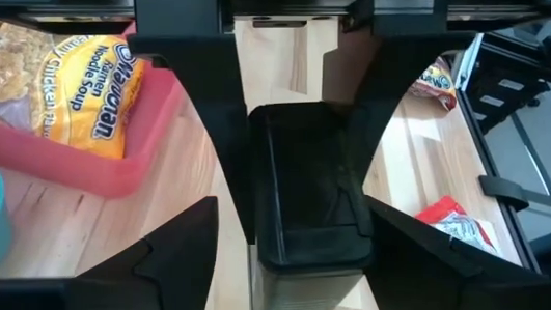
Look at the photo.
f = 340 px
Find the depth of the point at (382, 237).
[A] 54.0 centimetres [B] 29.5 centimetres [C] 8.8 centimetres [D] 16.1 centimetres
C
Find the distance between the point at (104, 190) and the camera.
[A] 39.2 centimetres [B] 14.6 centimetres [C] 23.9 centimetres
C
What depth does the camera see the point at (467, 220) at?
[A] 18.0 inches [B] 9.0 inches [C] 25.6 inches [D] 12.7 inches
D
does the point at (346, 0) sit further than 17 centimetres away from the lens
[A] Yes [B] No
B
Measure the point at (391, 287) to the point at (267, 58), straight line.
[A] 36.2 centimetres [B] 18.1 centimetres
A
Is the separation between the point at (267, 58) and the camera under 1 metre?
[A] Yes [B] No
A
